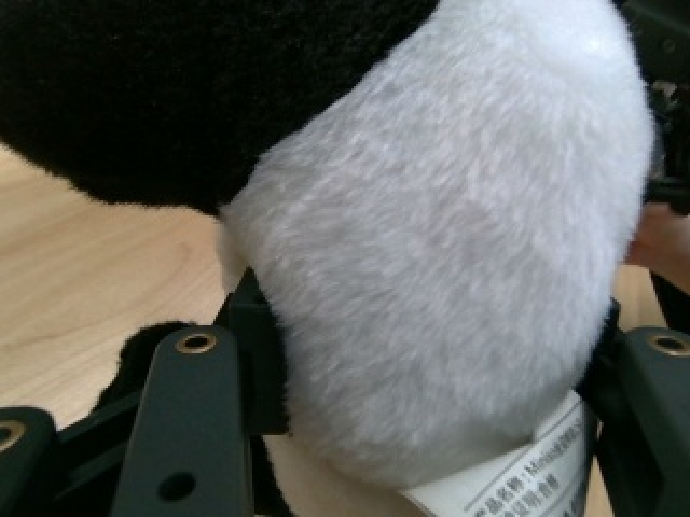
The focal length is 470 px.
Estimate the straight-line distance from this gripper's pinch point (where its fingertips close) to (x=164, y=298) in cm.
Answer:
15.8

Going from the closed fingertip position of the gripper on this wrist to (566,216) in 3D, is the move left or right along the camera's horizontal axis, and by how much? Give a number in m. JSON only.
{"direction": "right", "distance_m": 0.025}

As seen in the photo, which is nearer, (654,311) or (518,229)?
(518,229)

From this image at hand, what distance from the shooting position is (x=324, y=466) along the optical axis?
80 mm

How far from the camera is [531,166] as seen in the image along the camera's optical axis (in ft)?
0.256

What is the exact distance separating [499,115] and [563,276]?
29 mm

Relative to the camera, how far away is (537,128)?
0.077m

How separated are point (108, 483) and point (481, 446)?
0.053 meters

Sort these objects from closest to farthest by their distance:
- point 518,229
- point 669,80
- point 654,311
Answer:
point 518,229
point 669,80
point 654,311

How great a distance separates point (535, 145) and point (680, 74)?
21.7cm

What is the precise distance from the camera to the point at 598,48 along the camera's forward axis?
83 millimetres

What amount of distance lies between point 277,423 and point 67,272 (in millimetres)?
181

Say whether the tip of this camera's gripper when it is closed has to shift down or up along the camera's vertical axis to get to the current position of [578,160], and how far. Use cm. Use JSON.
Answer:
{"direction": "up", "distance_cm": 1.9}

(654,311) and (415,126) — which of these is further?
(654,311)

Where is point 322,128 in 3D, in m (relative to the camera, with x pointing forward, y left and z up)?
(0.084, 0.004, 0.023)

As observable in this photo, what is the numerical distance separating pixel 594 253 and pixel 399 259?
3.1cm

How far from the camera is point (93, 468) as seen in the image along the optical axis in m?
0.064

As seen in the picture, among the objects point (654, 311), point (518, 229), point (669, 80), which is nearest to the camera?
point (518, 229)

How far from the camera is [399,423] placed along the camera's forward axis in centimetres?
7.1

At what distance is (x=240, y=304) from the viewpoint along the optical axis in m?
0.077

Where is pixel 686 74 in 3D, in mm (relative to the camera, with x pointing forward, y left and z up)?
(230, -171, 93)

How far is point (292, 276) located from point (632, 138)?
0.217 feet

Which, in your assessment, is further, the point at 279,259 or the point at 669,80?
the point at 669,80

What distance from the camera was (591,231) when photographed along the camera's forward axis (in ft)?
0.261

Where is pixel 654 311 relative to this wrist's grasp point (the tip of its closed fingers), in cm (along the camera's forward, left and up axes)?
(35.5, -30.3, -5.2)

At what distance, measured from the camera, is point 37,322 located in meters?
0.198

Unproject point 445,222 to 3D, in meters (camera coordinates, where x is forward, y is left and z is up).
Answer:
(0.068, -0.015, 0.005)
